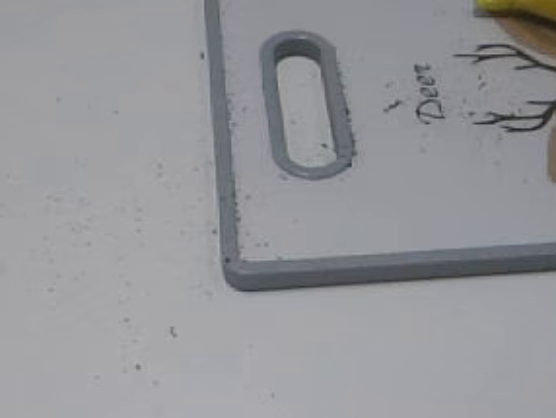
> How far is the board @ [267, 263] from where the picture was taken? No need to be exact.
Approximately 42 cm
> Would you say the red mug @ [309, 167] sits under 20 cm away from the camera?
I don't see a red mug.
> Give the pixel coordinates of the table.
[72, 224]
